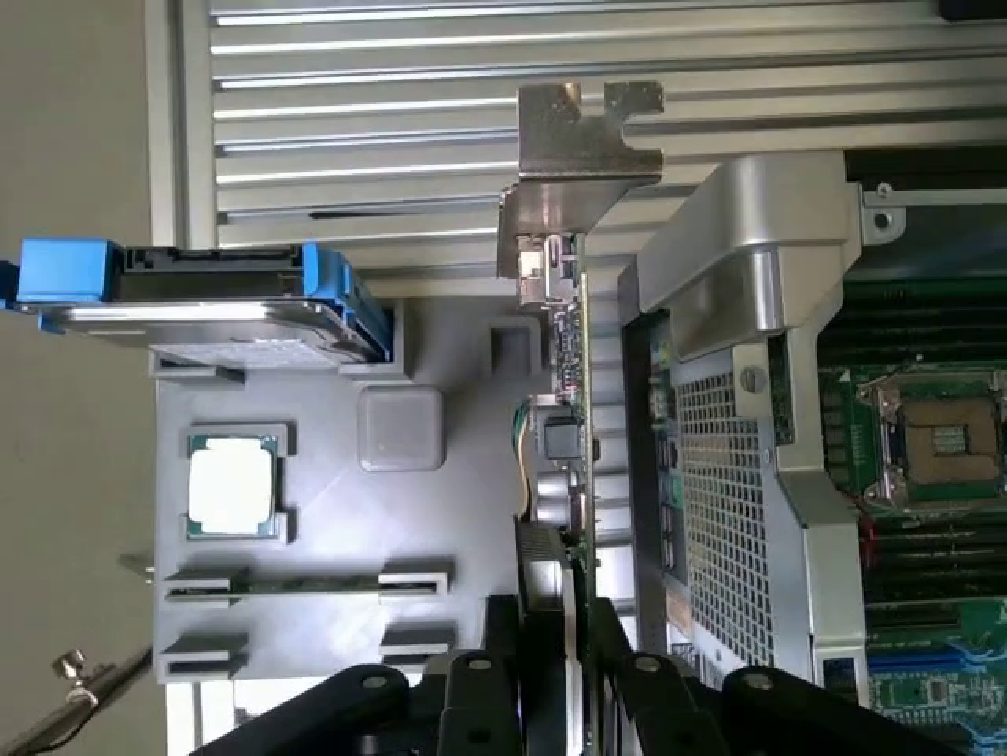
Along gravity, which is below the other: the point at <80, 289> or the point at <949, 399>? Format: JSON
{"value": "point at <949, 399>"}
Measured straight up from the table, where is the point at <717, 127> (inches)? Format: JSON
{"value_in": 0.0}
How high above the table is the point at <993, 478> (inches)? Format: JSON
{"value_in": 0.8}
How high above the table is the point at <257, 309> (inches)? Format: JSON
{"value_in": 5.8}
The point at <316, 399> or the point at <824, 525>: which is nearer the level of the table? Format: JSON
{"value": "point at <316, 399>"}
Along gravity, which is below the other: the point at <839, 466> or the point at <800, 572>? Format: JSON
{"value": "point at <839, 466>"}
